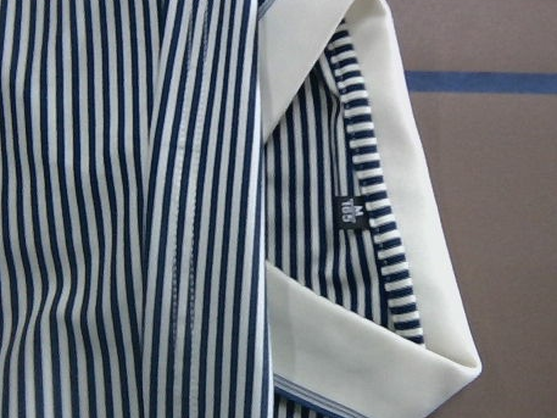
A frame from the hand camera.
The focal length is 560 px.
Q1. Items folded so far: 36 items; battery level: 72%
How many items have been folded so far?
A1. 36 items have been folded so far.

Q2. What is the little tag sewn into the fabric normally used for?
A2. Showing the size

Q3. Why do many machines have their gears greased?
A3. Grease reduces friction and wear between the moving teeth.

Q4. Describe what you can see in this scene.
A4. A navy and white striped garment with a plain off-white collar lies on a flat brownish surface. A small dark tag with pale characters is sewn inside the neck opening. A blue stripe runs across the surface on the right.

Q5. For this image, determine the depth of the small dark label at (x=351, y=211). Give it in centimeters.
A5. Somewhere near 22.8 cm.

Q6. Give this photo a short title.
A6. Striped shirt with white collar

